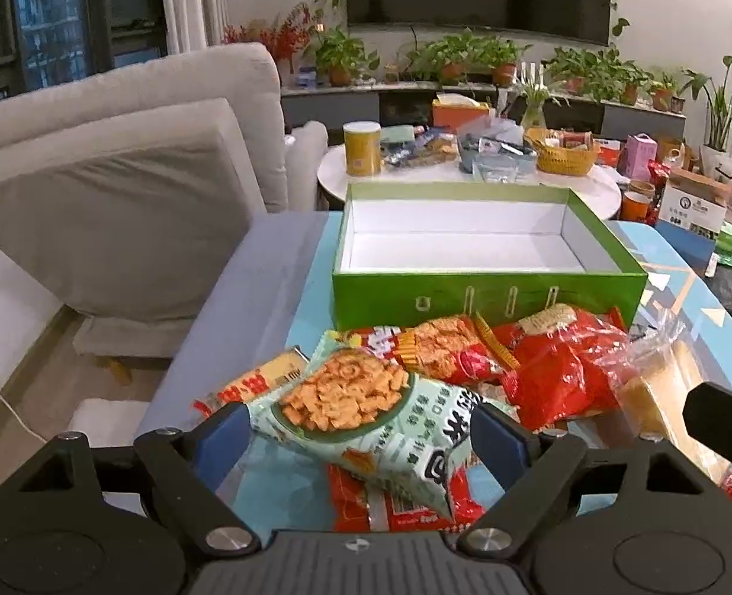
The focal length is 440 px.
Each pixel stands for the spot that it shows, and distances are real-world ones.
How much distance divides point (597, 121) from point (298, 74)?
176.8cm

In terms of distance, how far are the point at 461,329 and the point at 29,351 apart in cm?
128.1

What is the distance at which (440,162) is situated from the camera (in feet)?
3.513

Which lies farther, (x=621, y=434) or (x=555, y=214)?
(x=555, y=214)

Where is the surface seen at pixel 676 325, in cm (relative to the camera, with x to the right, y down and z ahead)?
(21.8, 1.9, 25.6)

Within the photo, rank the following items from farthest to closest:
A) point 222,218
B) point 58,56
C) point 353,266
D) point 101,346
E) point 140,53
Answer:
point 140,53 > point 58,56 > point 101,346 > point 222,218 > point 353,266

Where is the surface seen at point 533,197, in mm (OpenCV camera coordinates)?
(205, -122, 506)

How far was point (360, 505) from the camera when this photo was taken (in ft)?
0.758

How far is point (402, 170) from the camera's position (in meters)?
1.026

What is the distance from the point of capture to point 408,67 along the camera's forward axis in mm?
2251

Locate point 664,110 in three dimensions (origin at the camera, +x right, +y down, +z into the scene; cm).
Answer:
(188.2, -118.5, 215.1)

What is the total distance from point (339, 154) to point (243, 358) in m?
0.897

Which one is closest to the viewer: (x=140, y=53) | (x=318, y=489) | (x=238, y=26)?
(x=318, y=489)

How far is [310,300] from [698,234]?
2.487 ft

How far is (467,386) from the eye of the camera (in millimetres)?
286

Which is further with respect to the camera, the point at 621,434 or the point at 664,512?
the point at 621,434

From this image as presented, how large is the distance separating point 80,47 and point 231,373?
178.6 cm

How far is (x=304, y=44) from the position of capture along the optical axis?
215.8cm

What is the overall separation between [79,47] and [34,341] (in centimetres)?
119.1

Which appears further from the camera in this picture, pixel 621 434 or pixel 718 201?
pixel 718 201

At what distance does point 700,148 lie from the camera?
7.411 feet

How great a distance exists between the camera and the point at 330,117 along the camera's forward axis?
7.480 ft

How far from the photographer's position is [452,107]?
123.3cm
